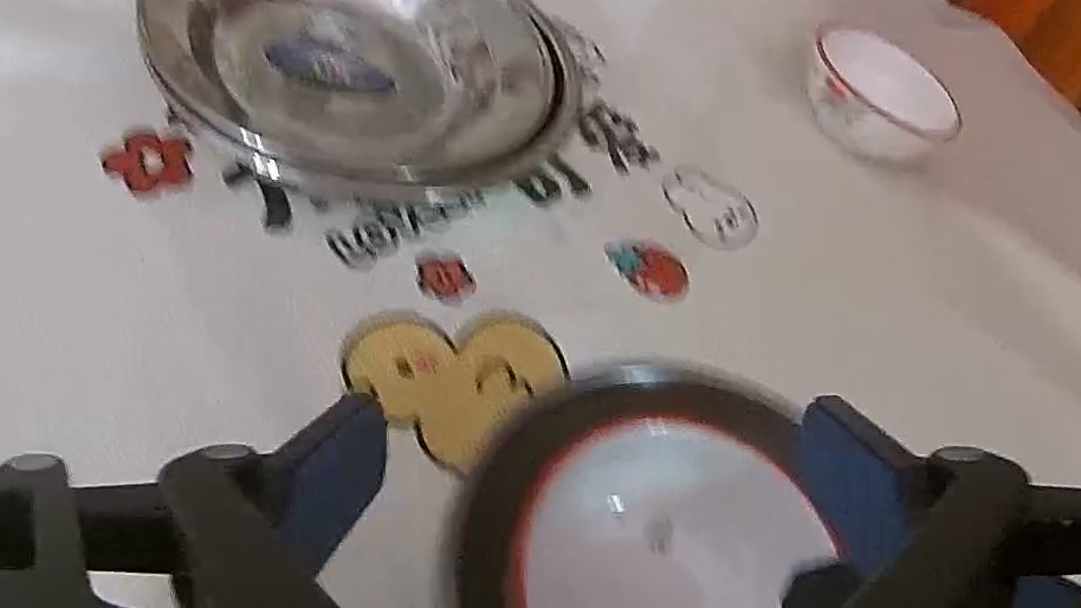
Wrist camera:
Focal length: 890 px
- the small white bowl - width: 3 inches
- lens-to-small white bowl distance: 18 inches
